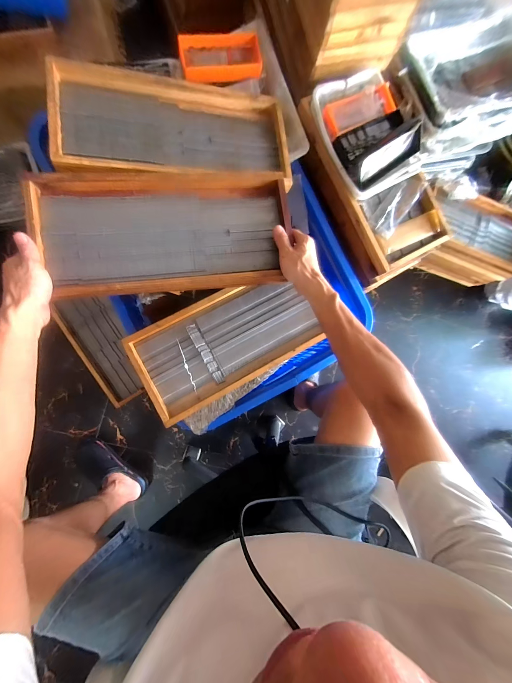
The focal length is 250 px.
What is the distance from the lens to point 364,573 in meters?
0.231

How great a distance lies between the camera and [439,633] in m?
0.176

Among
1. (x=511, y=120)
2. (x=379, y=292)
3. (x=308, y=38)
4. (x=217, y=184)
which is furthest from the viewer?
(x=379, y=292)

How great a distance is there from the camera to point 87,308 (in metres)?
0.740

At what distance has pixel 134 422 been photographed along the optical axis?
36.44 inches

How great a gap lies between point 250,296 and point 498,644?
0.535 m

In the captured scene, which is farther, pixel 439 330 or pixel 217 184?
pixel 439 330

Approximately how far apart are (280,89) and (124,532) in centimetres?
99.1

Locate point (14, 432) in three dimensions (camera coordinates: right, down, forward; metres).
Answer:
(-0.278, 0.105, 0.287)

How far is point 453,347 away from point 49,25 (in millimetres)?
1780

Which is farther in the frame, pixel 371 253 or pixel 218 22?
pixel 218 22

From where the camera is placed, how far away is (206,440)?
0.960 metres

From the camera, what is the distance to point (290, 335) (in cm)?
57.3

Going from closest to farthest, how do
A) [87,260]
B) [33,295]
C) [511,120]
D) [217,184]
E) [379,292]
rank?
[33,295] → [87,260] → [217,184] → [511,120] → [379,292]

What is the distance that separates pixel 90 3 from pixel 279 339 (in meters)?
1.123

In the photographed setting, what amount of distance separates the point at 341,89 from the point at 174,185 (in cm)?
44.0

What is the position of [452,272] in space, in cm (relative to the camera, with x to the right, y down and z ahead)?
(84.1, -29.3, 110.1)

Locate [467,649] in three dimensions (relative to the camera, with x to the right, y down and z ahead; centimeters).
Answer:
(13.6, 19.8, 16.2)

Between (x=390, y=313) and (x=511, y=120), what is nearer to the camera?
(x=511, y=120)

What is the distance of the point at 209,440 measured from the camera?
0.962 meters

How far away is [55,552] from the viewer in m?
0.414

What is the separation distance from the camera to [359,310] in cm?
65.2

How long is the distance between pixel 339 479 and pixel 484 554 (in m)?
0.278
